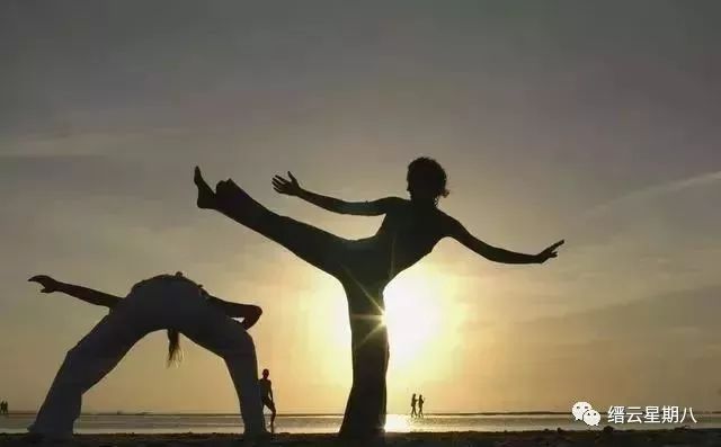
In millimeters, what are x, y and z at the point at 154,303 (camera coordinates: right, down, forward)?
(-2050, 797, 8109)

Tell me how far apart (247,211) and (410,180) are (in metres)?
1.68

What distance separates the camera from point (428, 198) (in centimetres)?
827

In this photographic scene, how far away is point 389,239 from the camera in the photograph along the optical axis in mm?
8078

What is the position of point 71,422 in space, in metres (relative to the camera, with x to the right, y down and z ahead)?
(-2.97, 2.05, 8.36)

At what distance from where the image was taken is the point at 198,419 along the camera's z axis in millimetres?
73375

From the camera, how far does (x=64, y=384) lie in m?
8.24

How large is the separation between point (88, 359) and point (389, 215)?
3378 millimetres

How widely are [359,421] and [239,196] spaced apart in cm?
254

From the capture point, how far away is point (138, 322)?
8.15 m

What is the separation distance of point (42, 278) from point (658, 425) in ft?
98.5

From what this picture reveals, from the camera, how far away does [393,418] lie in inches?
2830

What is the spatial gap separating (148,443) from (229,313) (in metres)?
1.83

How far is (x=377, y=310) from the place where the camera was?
816 centimetres

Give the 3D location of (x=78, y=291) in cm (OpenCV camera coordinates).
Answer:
(-292, 70, 843)

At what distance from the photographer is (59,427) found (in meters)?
8.23

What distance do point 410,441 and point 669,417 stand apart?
10309 mm

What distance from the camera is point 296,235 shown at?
810 cm
